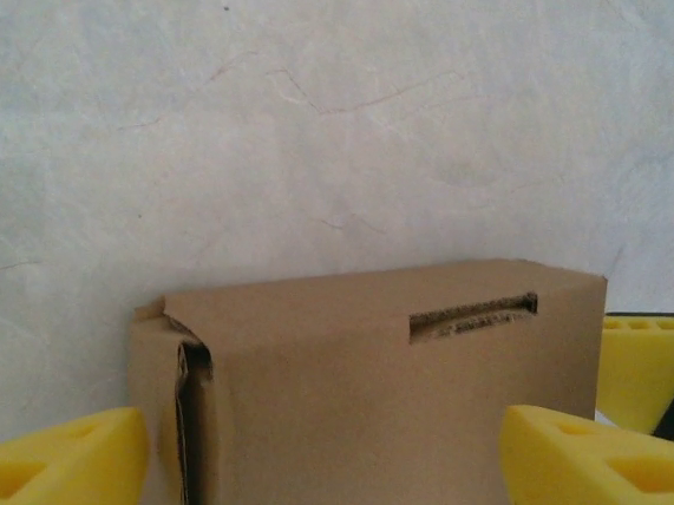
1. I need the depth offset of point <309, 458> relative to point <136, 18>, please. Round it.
-2 centimetres
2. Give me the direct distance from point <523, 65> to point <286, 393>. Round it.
21 centimetres
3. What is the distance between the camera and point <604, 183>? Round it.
29 centimetres
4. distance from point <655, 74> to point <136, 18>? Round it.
35 centimetres
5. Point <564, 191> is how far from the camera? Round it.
26 centimetres
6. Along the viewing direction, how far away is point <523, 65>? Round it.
23 centimetres
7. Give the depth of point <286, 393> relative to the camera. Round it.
9 centimetres
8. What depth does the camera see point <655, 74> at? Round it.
32 centimetres
